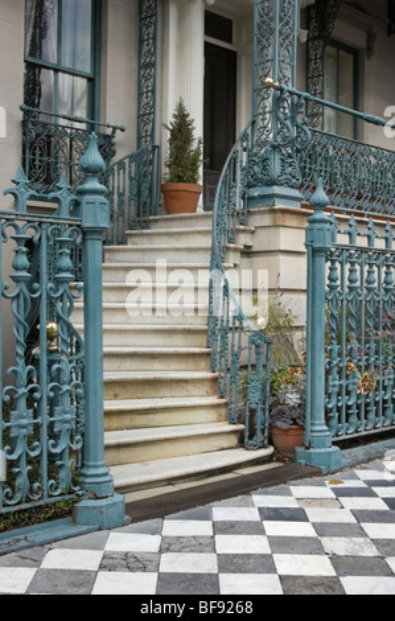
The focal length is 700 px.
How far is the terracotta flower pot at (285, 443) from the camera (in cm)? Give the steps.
Endpoints: (271, 438), (303, 438)
Real size ≈ 26.2 cm
Apparent size = 303 − 271 = 32 px
Distance = focal length × real size / apparent size = 700 × 26.2 / 32 = 573.1 cm
